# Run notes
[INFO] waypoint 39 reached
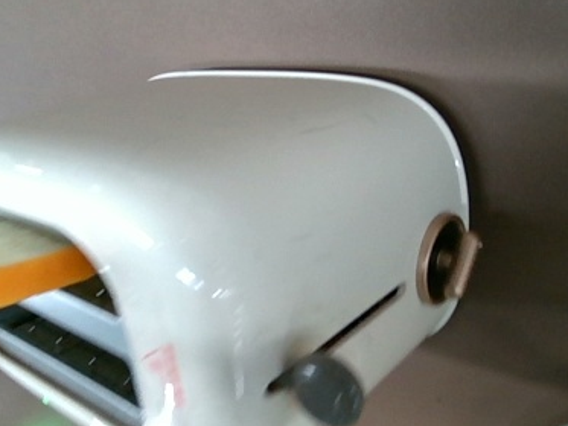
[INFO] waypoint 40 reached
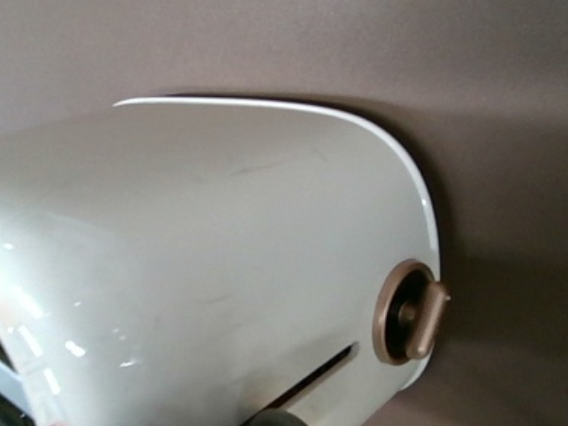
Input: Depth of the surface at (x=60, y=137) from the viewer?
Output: 22.8 centimetres
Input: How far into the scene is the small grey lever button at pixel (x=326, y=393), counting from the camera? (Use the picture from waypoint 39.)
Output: 16.4 centimetres
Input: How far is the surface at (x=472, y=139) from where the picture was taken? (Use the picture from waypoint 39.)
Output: 26.5 centimetres
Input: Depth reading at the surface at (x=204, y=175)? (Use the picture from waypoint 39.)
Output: 18.1 centimetres
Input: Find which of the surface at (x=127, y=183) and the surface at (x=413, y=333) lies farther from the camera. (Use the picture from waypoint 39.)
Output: the surface at (x=413, y=333)
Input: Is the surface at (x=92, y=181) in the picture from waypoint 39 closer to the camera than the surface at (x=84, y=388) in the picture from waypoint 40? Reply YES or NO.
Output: NO
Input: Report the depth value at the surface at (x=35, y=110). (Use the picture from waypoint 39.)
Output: 49.3 centimetres
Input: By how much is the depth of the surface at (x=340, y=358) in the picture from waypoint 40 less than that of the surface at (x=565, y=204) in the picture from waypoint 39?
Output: 5.4 centimetres
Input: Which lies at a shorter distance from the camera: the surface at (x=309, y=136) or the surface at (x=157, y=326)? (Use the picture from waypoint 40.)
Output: the surface at (x=157, y=326)
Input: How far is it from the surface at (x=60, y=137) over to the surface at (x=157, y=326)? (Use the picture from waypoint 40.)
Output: 11.7 centimetres
